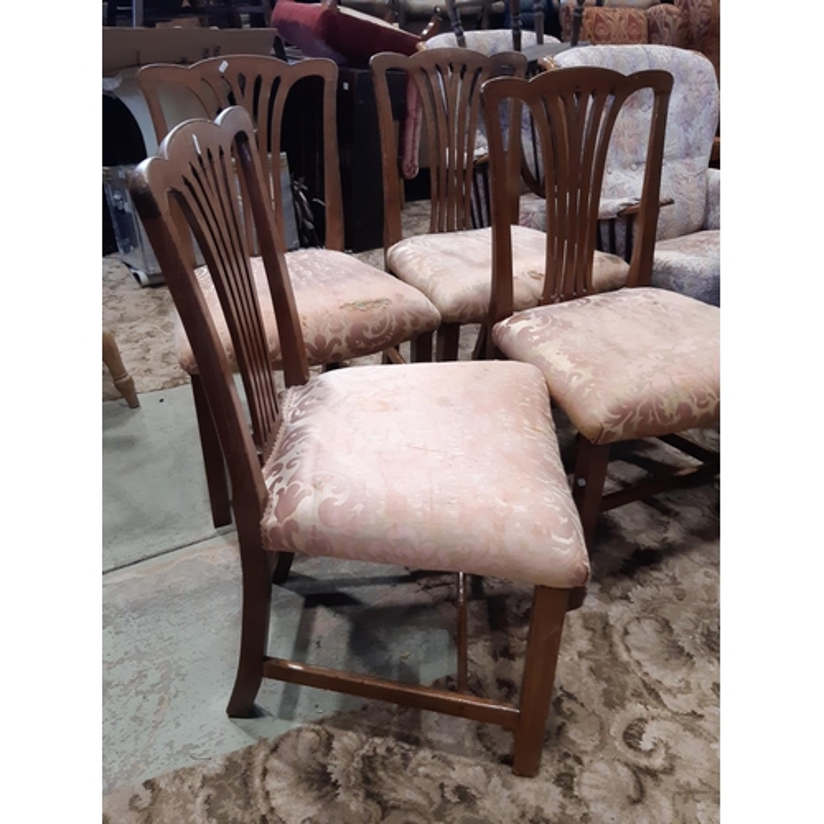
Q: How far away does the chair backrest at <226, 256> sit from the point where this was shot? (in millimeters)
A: 1363 mm
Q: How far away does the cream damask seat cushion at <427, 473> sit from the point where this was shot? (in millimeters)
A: 1315 mm
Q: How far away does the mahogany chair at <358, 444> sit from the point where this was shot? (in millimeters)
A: 1377 mm
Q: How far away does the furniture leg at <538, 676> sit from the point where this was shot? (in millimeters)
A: 1364 mm
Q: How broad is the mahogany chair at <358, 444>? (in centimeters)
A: 46.5 cm
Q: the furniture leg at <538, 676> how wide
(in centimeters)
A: 4.3 cm
